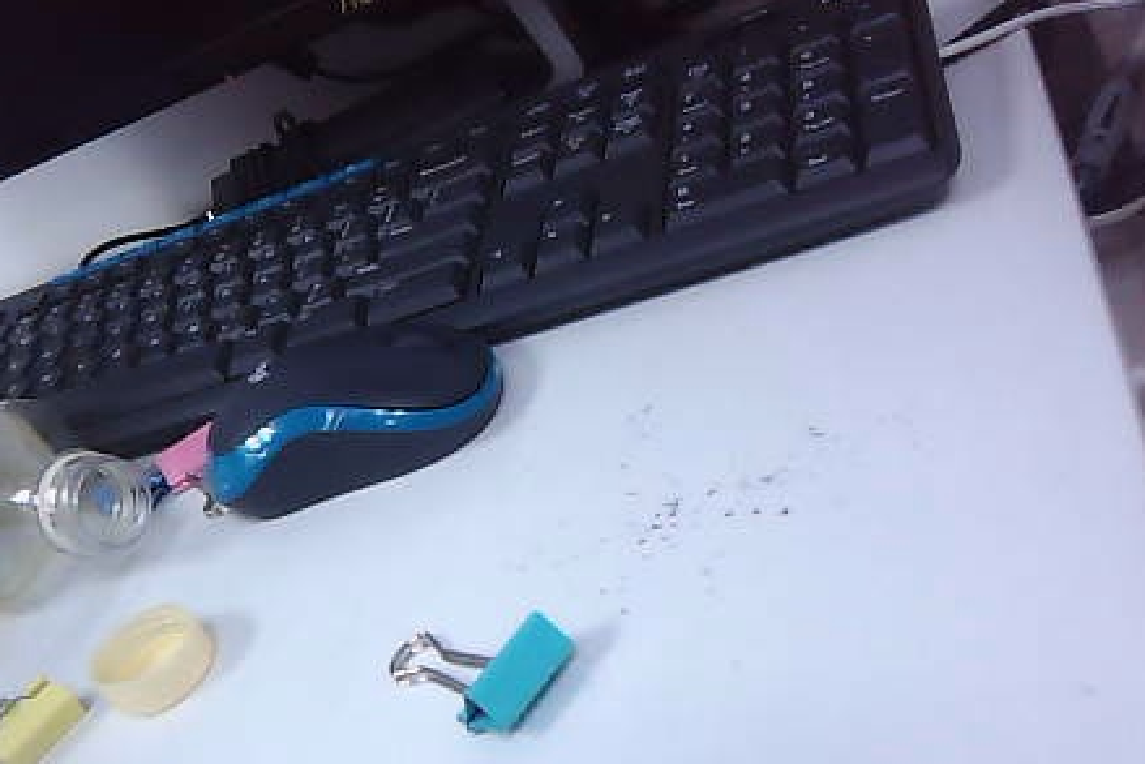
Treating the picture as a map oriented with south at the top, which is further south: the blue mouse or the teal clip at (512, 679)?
the blue mouse
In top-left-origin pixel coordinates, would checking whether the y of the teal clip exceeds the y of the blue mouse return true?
yes
